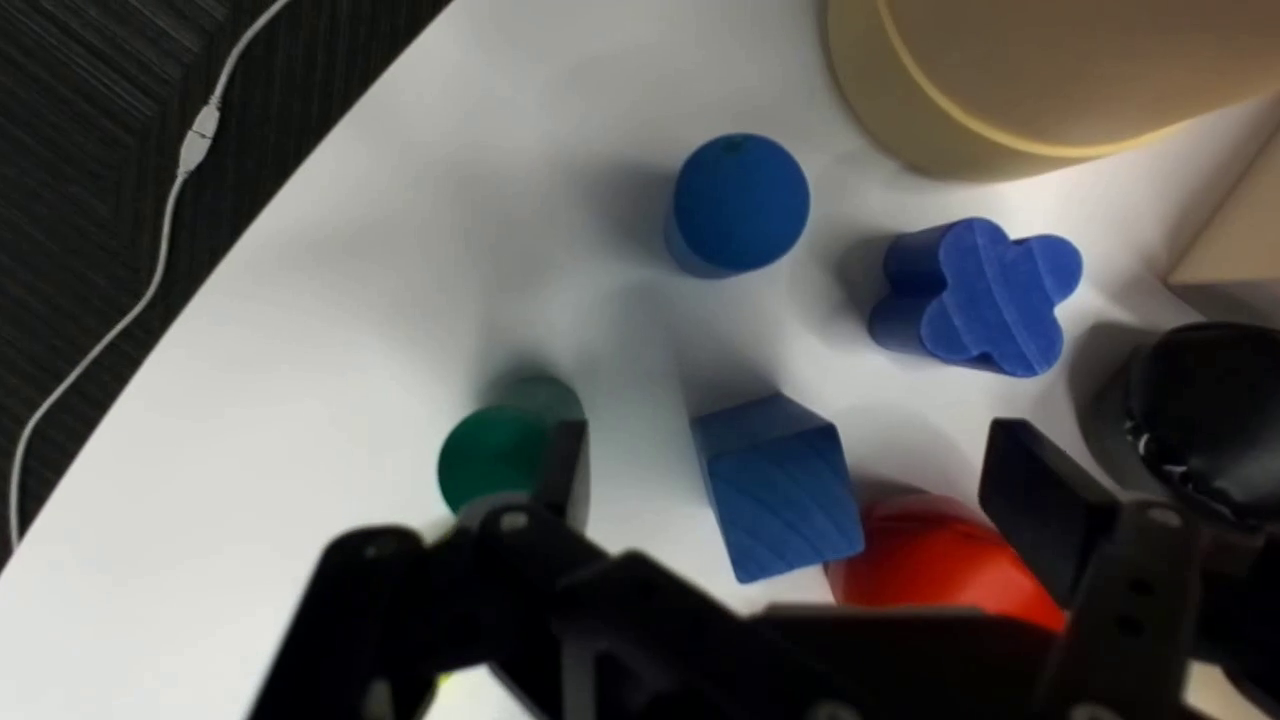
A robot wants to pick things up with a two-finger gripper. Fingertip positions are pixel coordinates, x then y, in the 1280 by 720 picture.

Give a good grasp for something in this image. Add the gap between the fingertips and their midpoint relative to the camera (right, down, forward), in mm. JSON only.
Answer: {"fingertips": [[658, 134], [786, 295]], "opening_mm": 51, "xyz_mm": [19, -37, 184]}

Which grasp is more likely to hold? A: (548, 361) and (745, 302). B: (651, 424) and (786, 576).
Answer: B

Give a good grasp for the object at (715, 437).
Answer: [[664, 500], [860, 445]]

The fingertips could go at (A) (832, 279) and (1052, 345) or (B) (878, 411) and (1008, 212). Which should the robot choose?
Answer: A

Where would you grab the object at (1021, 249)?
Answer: [[822, 309], [1070, 310]]

